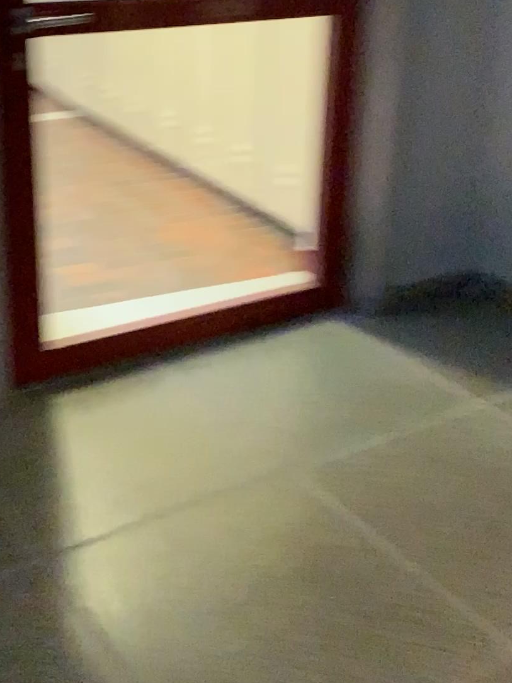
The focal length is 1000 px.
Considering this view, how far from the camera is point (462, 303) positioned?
141 inches

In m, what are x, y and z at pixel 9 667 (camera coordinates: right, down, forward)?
(-0.46, 0.61, 1.92)

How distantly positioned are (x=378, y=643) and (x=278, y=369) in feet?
3.88

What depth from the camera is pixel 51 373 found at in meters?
2.94

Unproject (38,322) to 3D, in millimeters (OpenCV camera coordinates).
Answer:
(-658, -56, 3000)

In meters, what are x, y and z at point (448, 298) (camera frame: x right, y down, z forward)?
(0.68, -0.15, 3.60)

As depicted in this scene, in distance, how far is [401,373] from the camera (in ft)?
10.1

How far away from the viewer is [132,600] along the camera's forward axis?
211cm

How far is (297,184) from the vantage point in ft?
13.4

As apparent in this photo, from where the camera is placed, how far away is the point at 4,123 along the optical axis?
2437 mm

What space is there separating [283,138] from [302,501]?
80.2 inches

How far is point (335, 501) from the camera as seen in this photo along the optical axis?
97.1 inches

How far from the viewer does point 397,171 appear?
329cm

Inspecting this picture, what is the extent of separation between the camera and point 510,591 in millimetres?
2200
